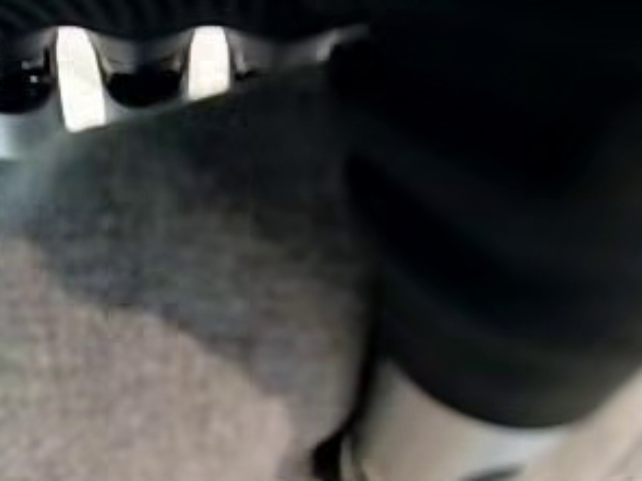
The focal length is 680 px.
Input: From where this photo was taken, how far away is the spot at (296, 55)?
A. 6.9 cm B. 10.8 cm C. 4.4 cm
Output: B. 10.8 cm
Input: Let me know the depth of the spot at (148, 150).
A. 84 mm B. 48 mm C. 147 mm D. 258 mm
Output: A. 84 mm
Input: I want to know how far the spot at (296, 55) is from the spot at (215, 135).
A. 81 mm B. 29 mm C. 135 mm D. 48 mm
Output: B. 29 mm
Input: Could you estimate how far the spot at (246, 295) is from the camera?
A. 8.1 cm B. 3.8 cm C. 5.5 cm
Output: A. 8.1 cm
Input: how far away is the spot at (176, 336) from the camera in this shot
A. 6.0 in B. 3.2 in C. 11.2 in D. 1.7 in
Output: B. 3.2 in
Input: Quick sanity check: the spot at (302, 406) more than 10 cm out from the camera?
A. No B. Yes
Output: A. No
